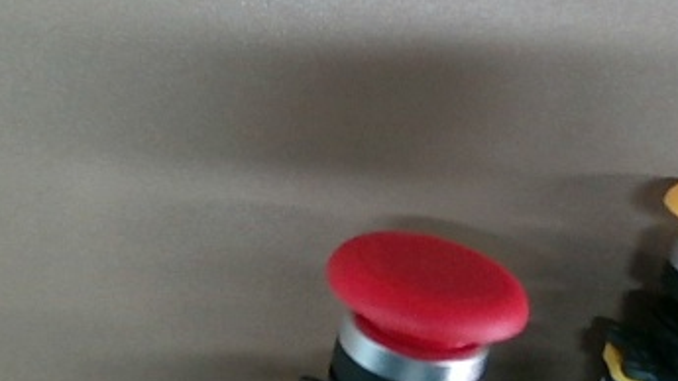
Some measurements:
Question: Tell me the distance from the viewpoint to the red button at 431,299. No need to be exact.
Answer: 14 centimetres

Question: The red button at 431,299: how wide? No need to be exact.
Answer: 4 centimetres

